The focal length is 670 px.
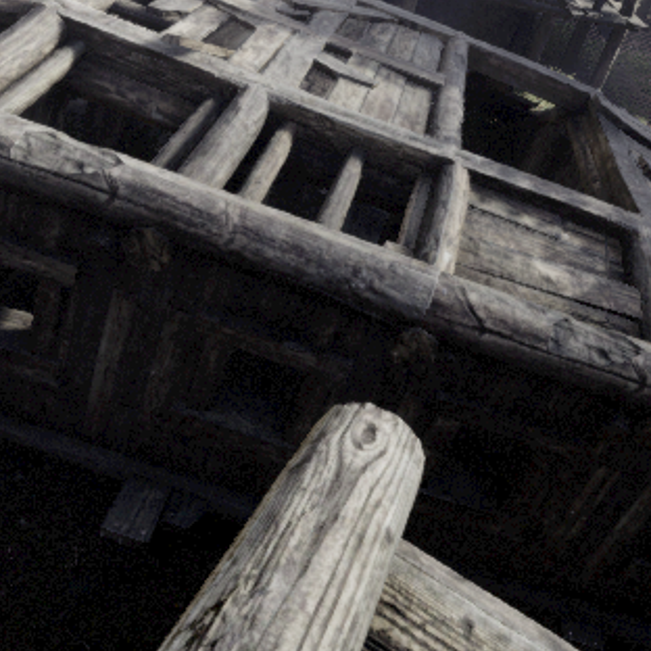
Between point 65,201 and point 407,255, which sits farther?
point 407,255

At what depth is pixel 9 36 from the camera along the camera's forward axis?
6243 millimetres

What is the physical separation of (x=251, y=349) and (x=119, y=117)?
552 cm

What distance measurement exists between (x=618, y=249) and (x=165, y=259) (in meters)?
4.56

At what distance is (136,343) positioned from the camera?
6.19 meters

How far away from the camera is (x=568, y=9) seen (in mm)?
16742

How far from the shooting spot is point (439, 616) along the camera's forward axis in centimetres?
227

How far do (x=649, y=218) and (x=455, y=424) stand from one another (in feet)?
11.2

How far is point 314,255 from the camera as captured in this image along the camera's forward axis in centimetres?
528

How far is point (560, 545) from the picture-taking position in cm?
668

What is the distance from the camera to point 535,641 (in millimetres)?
2302

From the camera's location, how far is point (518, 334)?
531cm

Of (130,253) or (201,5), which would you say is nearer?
(130,253)

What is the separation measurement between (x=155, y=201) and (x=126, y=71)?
249cm

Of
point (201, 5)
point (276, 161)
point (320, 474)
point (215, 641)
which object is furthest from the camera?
point (201, 5)

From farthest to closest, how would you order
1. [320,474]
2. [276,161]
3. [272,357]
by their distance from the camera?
[276,161]
[272,357]
[320,474]

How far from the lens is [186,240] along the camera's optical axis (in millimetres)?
5334

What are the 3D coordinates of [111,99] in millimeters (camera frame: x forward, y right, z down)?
(7003, -2232, -2411)

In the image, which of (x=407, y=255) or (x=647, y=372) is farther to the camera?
(x=407, y=255)

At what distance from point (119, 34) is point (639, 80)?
22.0 m

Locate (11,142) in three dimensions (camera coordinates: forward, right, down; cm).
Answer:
(520, -236, -142)

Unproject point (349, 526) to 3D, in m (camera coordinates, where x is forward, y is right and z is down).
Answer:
(1.86, 0.07, 0.50)

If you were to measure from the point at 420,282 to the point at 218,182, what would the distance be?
2.05 meters
